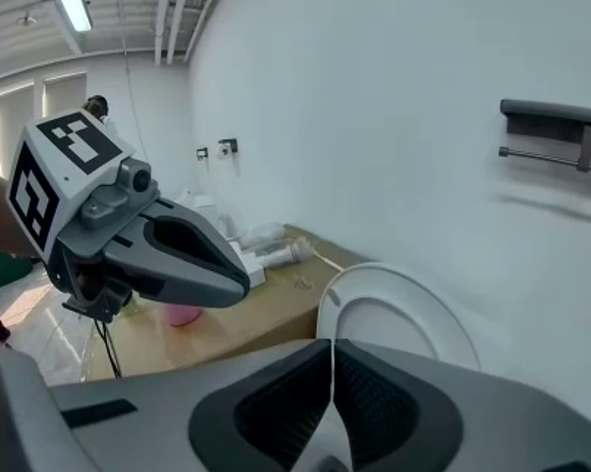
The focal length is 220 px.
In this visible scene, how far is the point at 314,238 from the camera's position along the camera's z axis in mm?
911

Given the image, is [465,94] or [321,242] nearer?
[465,94]

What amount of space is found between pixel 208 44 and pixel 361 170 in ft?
8.18

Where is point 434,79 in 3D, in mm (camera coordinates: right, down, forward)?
(304, -360, 375)

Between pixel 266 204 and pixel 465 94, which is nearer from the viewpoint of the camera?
pixel 465 94

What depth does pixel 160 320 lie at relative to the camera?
1.716 ft

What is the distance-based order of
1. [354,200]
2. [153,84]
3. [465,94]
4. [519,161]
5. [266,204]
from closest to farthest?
[519,161]
[465,94]
[354,200]
[266,204]
[153,84]

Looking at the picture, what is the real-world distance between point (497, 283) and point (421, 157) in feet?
1.15

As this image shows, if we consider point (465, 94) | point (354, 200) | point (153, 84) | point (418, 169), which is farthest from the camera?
point (153, 84)

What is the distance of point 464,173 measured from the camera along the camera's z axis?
0.38 meters

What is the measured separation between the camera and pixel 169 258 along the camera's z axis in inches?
5.67

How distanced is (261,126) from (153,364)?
1161mm

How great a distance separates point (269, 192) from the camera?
1256 millimetres

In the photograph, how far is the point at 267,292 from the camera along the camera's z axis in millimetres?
613

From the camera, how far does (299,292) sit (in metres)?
0.59

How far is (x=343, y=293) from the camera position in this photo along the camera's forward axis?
414 millimetres

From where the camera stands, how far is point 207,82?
2062 millimetres

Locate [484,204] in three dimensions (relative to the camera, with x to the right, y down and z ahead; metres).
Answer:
(0.394, -0.066, 0.359)

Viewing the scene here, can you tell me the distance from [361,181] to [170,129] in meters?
3.74

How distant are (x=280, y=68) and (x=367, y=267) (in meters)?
1.00

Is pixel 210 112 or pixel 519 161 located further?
pixel 210 112

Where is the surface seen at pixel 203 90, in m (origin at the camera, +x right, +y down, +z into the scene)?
(-1.136, -1.688, 2.284)

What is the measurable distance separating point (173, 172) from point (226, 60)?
2408 millimetres
